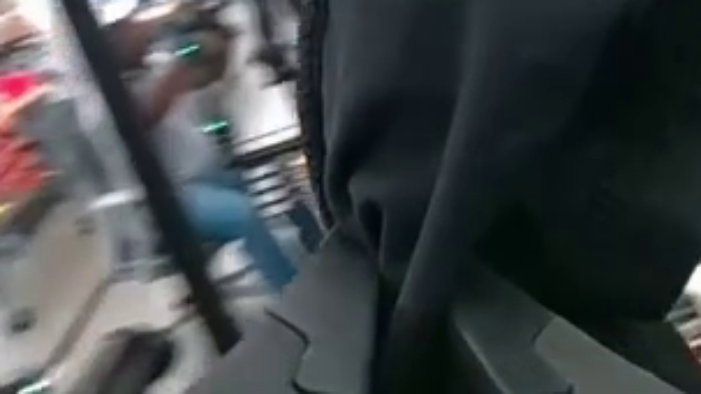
<question>What depth does the camera see the surface at (561, 297) at?</question>
<answer>approx. 11.4cm</answer>
<question>Is the surface at (637, 135) nearer the camera than the surface at (116, 112) is?</question>
<answer>yes</answer>
<question>hey which is further back, the surface at (107, 84) or the surface at (426, 256)</question>
<answer>the surface at (107, 84)</answer>
<question>What's the depth to the surface at (674, 237)?</question>
<answer>approx. 11.5cm</answer>
<question>What is the direct line distance between the surface at (561, 297) and the surface at (674, 237)?</question>
<answer>approx. 1.9cm</answer>
<question>Camera-to-surface at (429, 42) range?</question>
<answer>approx. 10.0cm</answer>
